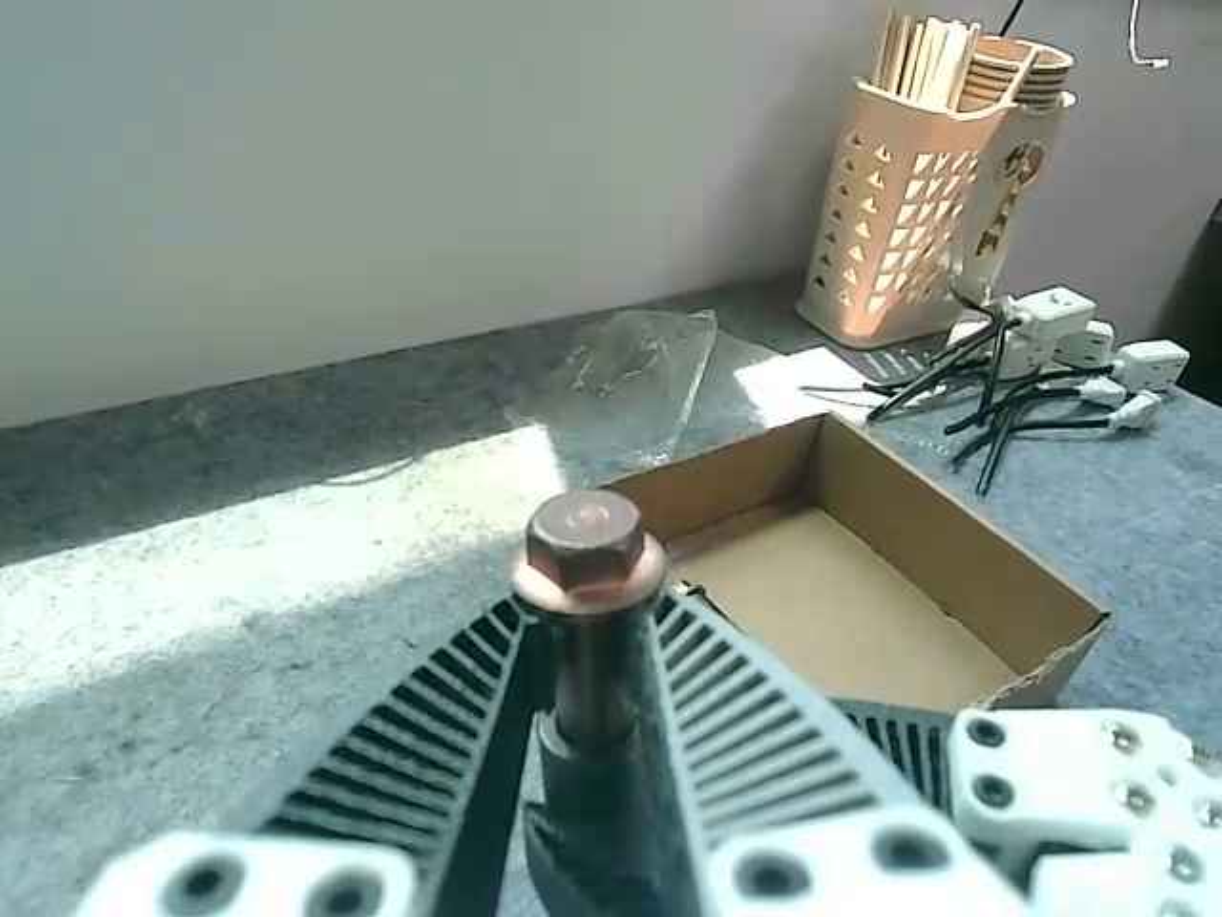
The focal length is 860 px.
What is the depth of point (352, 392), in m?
0.479
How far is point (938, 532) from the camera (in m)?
0.379
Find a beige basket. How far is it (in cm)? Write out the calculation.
Position in the image: (902, 180)
Edges: (866, 346), (931, 109)
Apparent size = sqrt((931 - 866)^2 + (346 - 109)^2) = 246 px
True size: about 15.4 cm
Depth = focal length * true size / apparent size = 860 * 15.4 / 246 = 53.8 cm
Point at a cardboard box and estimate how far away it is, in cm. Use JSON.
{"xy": [833, 553], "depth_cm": 41.1}
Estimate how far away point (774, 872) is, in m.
0.072
